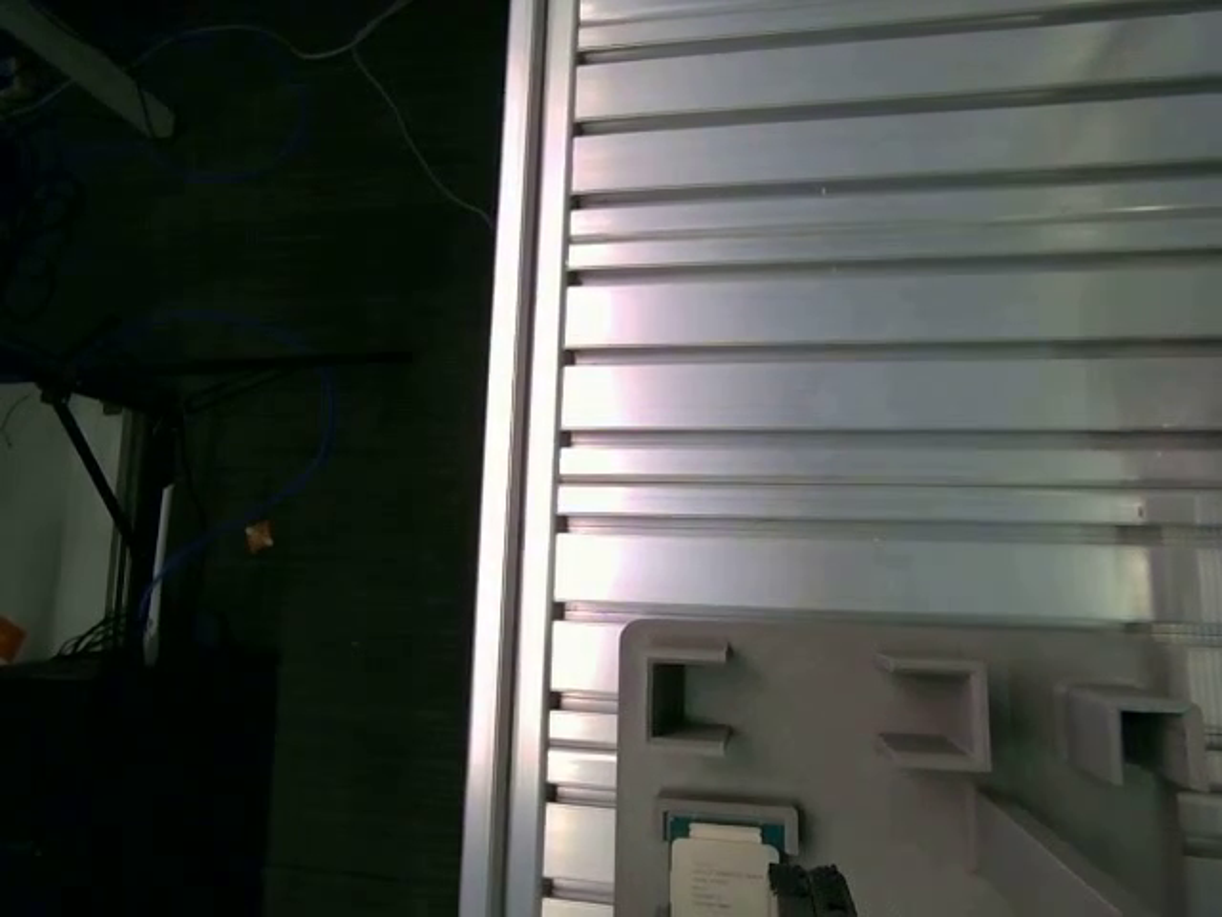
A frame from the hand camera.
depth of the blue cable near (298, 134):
1293 mm
